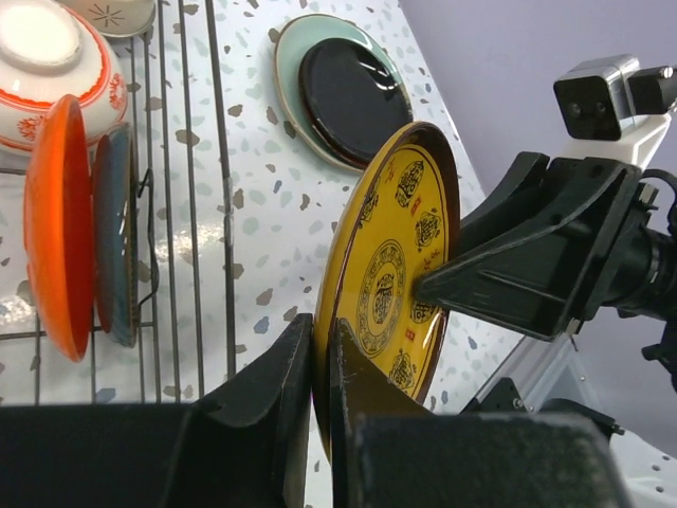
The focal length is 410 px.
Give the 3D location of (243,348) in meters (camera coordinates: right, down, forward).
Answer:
(-0.089, 0.080, 0.363)

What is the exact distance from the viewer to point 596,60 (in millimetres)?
244

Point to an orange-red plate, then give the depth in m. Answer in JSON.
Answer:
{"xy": [57, 221], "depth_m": 0.174}

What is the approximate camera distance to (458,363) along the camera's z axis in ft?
1.713

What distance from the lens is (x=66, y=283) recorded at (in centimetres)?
17.9

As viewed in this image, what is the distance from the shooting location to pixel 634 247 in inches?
9.33

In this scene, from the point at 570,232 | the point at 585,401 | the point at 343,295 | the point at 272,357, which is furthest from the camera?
the point at 585,401

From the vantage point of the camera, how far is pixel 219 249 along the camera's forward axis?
36.9cm

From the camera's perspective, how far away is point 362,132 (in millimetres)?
447

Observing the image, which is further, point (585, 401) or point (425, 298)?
point (585, 401)

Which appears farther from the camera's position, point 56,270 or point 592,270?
point 592,270

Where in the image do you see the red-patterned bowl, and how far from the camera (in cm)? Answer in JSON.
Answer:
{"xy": [53, 53], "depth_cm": 24.6}

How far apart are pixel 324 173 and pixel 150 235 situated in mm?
198

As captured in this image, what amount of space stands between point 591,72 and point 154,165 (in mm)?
325

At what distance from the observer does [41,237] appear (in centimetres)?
17.5

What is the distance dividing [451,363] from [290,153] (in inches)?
12.49

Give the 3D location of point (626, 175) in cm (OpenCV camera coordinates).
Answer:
(14.1, -4.1, 20.5)

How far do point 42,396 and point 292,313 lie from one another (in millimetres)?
201

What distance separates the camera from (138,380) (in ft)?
1.015
